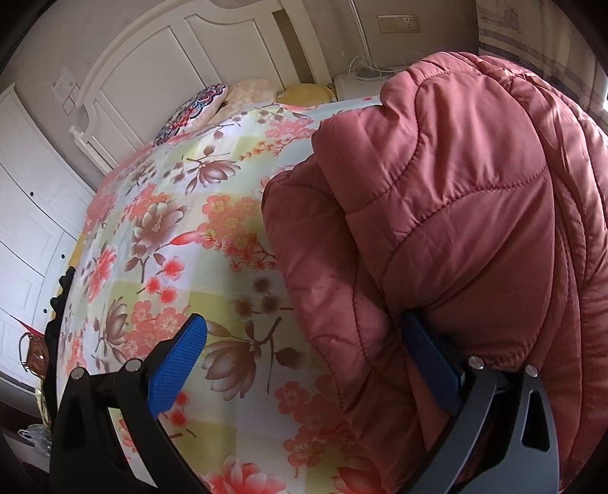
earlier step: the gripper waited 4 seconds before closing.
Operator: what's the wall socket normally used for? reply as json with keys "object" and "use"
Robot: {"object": "wall socket", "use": "plugging in electrical devices to power them"}
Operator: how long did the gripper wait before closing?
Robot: 4 seconds
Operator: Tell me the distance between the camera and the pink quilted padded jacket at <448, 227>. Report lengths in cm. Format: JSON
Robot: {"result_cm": 8.3}
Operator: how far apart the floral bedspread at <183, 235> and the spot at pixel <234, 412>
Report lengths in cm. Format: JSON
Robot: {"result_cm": 17.7}
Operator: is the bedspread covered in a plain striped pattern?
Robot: no, the bedspread has a floral pattern, not stripes.
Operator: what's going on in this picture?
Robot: a gripper is holding up a puffy pink quilted garment over a bed in a bedroom.
